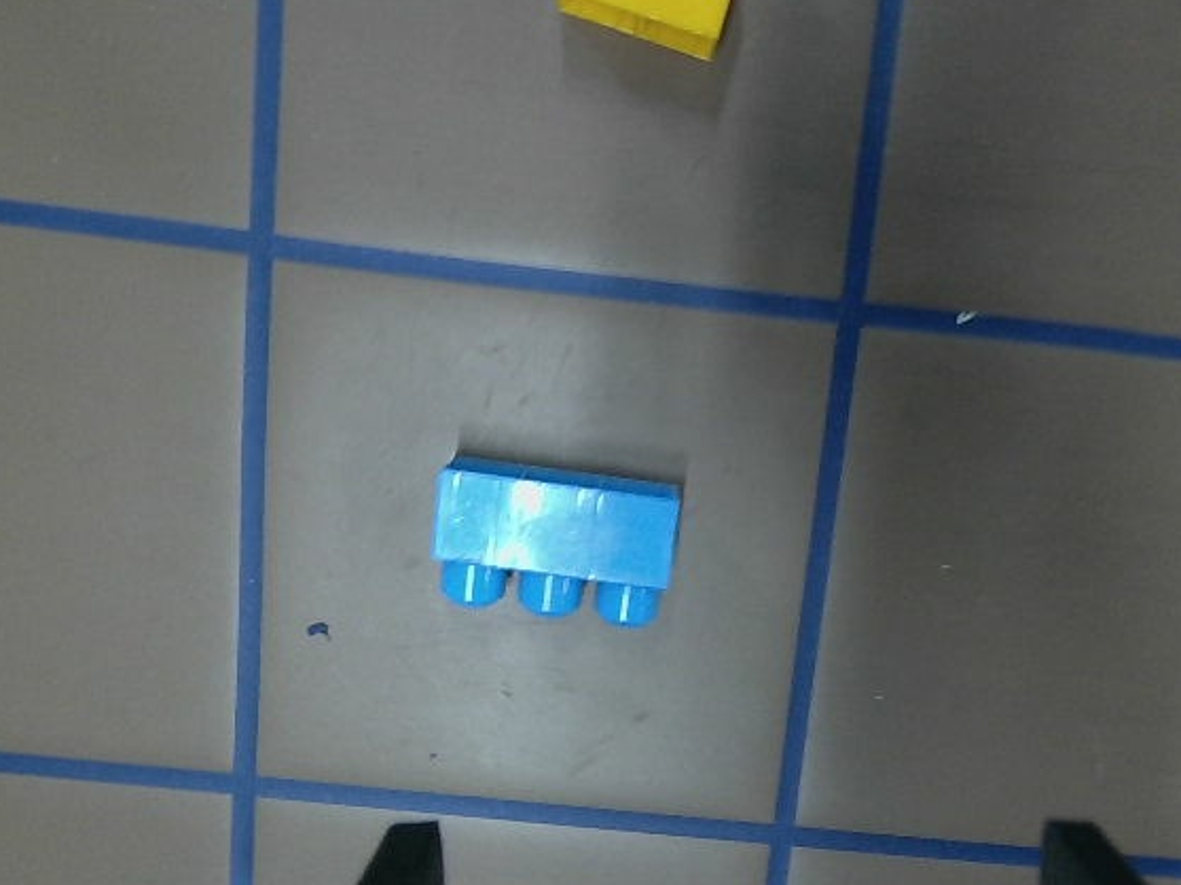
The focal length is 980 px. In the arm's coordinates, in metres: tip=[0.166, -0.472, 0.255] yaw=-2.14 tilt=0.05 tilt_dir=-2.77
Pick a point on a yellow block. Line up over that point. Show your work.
Yellow block: pixel (674, 9)
Spot straight below the gripper: (681, 532)
Offset right in the image ~ 0.000 m
Offset up in the image ~ 0.201 m
Image right, in the arm's axes = (cos(yaw), sin(yaw)) = (cos(-2.14), sin(-2.14)) = (-0.539, -0.842)
Image up, in the arm's axes = (-sin(yaw), cos(yaw)) = (0.842, -0.539)
Move = offset right * image right + offset up * image up = 0.000 * (-0.539, -0.842) + 0.201 * (0.842, -0.539) = (0.169, -0.108) m
New position = tip + move = (0.166, -0.472) + (0.169, -0.108) = (0.335, -0.580) m
Length of the move = sqrt(0.169**2 + (-0.108)**2) = 0.201 m
Already lined up (within 0.02 m)? 0.201 >= 0.02, so no
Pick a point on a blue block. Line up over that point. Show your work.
Blue block: pixel (566, 528)
Spot straight below the gripper: (681, 532)
Offset right in the image ~ -0.047 m
Offset up in the image ~ 0.009 m
Image right, in the arm's axes = (cos(yaw), sin(yaw)) = (cos(-2.14), sin(-2.14)) = (-0.539, -0.842)
Image up, in the arm's axes = (-sin(yaw), cos(yaw)) = (0.842, -0.539)
Move = offset right * image right + offset up * image up = -0.047 * (-0.539, -0.842) + 0.009 * (0.842, -0.539) = (0.033, 0.035) m
New position = tip + move = (0.166, -0.472) + (0.033, 0.035) = (0.199, -0.437) m
Length of the move = sqrt(0.033**2 + 0.035**2) = 0.048 m
Already lined up (within 0.02 m)? 0.048 >= 0.02, so no
